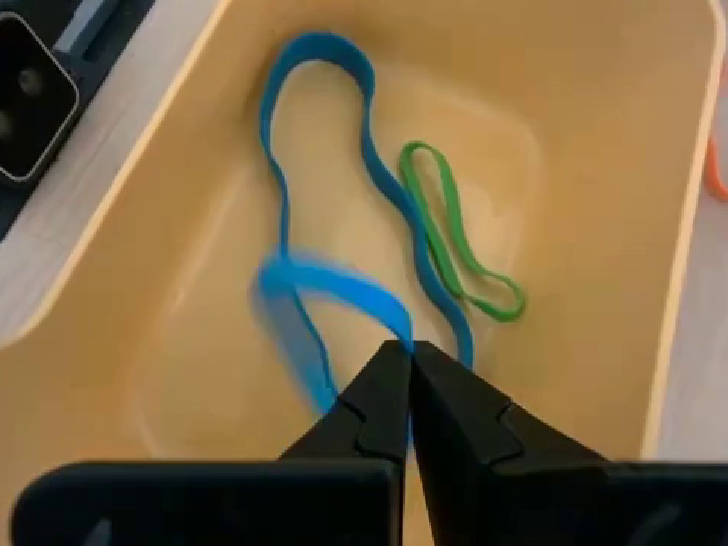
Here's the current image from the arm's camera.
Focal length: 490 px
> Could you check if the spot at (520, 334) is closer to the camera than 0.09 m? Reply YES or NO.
NO.
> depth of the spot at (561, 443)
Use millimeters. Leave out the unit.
63
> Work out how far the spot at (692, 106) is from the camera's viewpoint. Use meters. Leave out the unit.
0.129
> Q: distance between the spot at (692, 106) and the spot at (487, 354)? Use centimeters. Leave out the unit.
9.8
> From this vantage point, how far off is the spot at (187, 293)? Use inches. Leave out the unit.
6.8
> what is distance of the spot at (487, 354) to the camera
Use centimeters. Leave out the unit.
17.9
